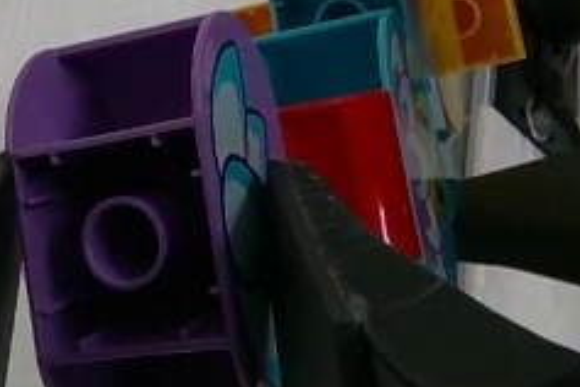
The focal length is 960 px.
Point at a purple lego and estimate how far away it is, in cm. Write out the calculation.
Location: (148, 131)
Endpoints: (24, 249), (259, 218)
Span in pixels = sqrt((259 - 24)^2 + (249 - 218)^2) = 237 px
Actual span: about 3.5 cm
Depth = focal length * actual span / span in pixels = 960 * 3.5 / 237 = 14.2 cm
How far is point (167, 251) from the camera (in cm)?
13.5
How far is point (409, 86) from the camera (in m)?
0.201
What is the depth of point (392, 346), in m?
0.075
